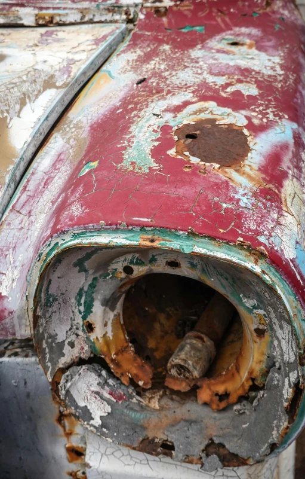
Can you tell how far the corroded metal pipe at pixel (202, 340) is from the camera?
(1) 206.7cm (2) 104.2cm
2
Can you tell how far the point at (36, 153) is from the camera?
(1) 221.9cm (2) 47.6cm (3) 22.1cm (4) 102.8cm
4
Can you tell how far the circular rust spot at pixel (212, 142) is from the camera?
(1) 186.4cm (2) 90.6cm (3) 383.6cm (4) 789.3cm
2
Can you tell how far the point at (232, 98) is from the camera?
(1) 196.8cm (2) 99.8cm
2
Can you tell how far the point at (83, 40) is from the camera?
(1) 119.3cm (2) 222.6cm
1
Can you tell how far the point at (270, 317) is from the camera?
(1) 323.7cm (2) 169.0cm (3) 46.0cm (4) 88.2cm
4
